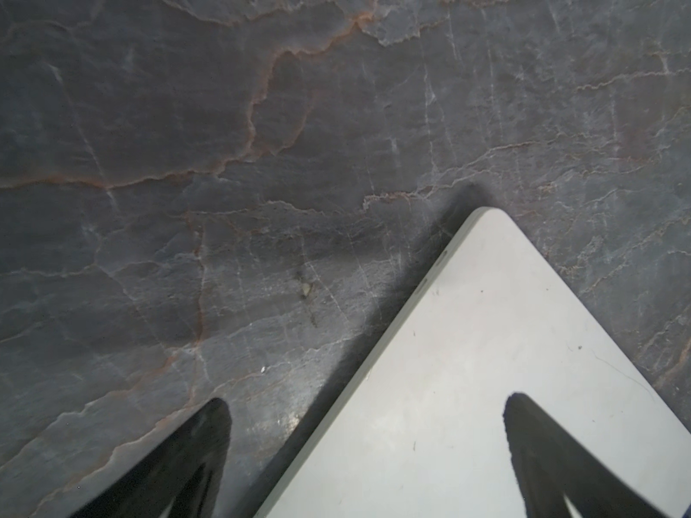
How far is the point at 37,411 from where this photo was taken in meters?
0.113

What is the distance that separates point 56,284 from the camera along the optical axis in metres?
0.107

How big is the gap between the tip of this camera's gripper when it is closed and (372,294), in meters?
0.050

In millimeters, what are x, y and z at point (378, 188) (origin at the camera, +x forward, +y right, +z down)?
(126, 15, -29)

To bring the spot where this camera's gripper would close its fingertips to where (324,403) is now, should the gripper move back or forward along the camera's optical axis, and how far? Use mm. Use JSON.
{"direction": "forward", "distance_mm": 40}

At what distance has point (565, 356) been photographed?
0.153m

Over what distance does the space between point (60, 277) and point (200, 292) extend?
0.043m

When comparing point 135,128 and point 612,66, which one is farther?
point 612,66

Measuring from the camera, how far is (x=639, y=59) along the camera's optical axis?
0.486 ft

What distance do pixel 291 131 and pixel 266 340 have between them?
0.081 meters

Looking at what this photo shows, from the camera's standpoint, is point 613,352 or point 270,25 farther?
point 613,352

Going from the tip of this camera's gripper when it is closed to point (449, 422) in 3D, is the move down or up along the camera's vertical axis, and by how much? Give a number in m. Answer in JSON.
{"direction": "down", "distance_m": 0.027}

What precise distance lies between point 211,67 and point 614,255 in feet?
0.757

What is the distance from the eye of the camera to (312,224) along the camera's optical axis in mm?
122

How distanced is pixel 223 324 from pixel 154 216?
0.149 ft

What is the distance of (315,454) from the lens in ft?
0.423

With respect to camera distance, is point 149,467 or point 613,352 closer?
point 149,467

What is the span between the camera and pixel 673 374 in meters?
0.199

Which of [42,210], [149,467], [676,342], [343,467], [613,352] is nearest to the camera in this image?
[149,467]

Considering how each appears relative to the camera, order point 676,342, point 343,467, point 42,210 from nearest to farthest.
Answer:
point 42,210 → point 343,467 → point 676,342

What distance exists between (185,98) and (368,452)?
15.4cm

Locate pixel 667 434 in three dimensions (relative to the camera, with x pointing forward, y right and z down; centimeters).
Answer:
(18.9, 22.6, 11.6)

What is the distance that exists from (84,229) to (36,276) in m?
0.021

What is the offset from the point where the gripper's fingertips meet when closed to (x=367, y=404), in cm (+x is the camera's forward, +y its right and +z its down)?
(3.3, 0.3, 1.2)

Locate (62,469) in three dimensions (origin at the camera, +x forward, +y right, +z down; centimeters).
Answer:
(11.7, -10.4, 7.3)

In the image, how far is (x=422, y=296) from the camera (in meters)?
0.128

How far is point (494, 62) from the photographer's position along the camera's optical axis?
0.424 ft
